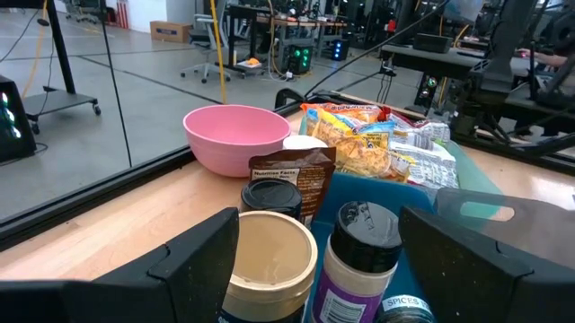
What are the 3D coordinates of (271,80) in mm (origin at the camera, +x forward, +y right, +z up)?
(4727, -297, 1375)

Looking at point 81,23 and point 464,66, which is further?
point 81,23

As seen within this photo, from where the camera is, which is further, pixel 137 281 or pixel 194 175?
pixel 194 175

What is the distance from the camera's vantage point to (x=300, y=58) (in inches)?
199.05

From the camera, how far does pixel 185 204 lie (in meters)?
0.35

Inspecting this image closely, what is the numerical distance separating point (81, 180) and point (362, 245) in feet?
6.95

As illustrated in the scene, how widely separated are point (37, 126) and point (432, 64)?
2.82 meters

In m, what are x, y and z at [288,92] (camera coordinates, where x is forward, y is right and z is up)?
(0.752, -0.003, 0.186)

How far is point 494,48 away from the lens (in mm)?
582

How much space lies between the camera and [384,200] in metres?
0.33

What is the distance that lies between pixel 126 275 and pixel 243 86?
4347mm

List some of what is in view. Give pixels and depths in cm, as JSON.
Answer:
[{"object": "open tan jar", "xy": [268, 256], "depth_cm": 17.4}, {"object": "spice jar", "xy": [359, 242], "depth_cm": 16.8}]

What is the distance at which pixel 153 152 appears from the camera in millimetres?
2232

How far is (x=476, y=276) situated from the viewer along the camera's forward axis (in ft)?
0.22

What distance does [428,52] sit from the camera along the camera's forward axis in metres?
1.05

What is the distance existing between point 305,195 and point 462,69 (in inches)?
36.75

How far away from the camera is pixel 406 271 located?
0.30 meters

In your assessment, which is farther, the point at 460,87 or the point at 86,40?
the point at 86,40
